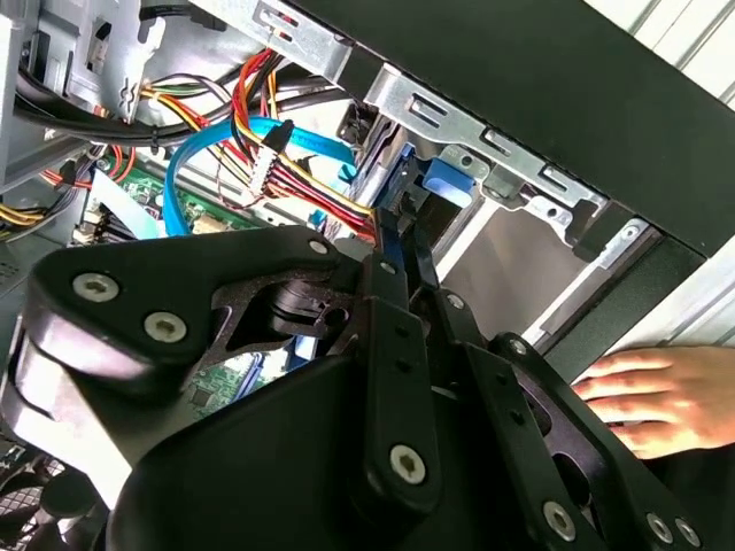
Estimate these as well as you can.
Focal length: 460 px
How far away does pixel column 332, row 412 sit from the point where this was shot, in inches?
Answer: 3.0
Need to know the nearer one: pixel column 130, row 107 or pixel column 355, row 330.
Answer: pixel column 355, row 330
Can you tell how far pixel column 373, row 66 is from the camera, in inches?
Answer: 4.9
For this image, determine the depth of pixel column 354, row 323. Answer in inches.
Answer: 3.9
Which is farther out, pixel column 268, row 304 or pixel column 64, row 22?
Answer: pixel column 64, row 22
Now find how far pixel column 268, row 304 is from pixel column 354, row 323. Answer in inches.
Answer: 0.9
